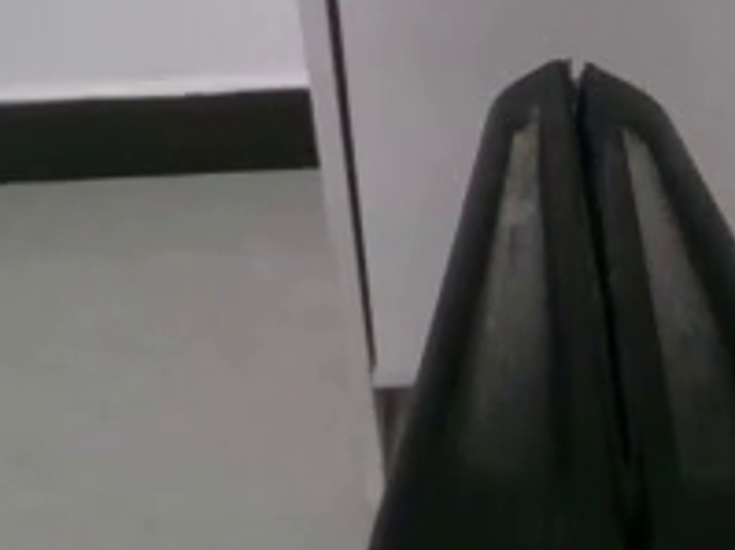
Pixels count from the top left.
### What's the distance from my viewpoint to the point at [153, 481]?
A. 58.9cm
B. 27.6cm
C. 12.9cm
A

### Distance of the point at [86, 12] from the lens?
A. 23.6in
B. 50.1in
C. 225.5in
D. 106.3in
A

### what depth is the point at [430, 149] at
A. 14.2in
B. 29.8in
A

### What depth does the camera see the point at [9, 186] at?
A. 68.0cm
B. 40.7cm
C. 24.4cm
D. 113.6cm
A

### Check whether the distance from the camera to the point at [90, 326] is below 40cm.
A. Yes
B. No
B

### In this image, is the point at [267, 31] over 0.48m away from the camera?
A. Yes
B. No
A

